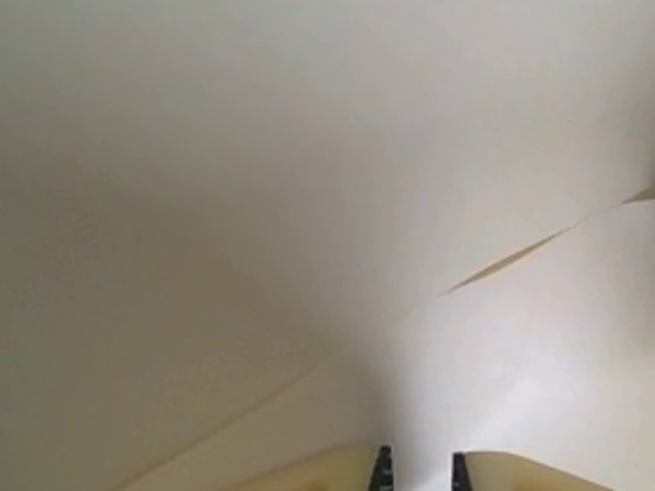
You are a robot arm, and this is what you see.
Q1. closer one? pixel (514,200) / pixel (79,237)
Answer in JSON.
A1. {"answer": "pixel (79,237)"}

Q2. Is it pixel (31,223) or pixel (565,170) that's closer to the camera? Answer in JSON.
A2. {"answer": "pixel (31,223)"}

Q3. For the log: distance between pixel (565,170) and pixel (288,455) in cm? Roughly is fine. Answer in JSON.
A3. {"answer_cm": 4}

